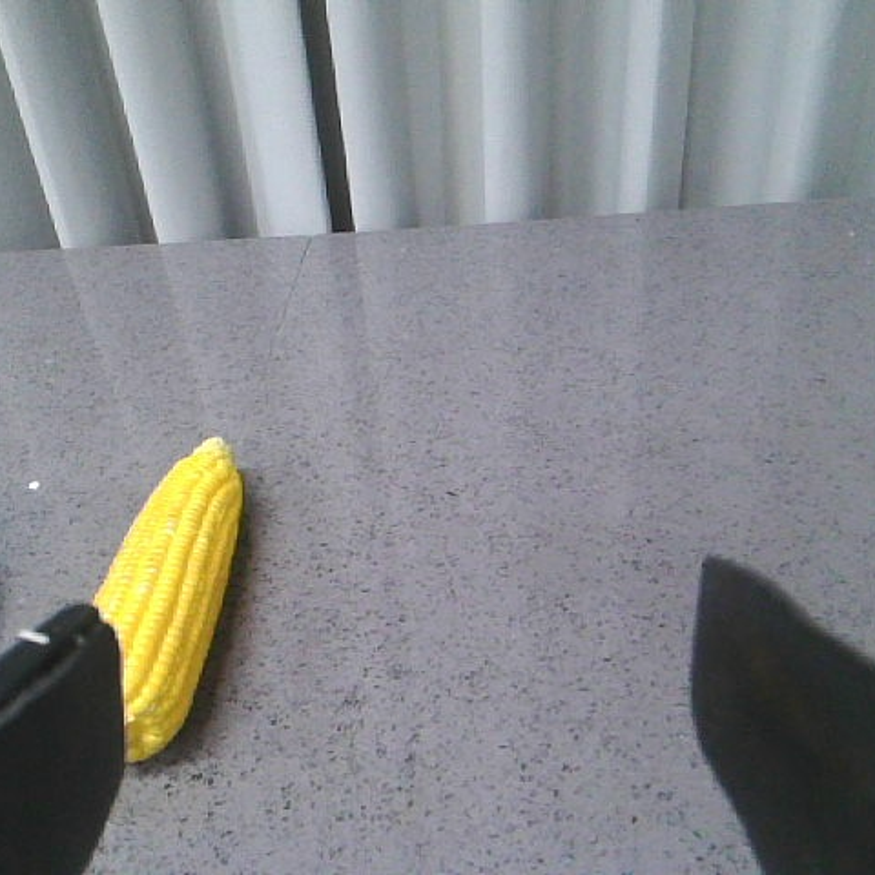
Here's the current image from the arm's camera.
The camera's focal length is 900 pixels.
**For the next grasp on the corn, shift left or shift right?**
left

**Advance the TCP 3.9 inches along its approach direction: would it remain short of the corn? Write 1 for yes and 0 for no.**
1

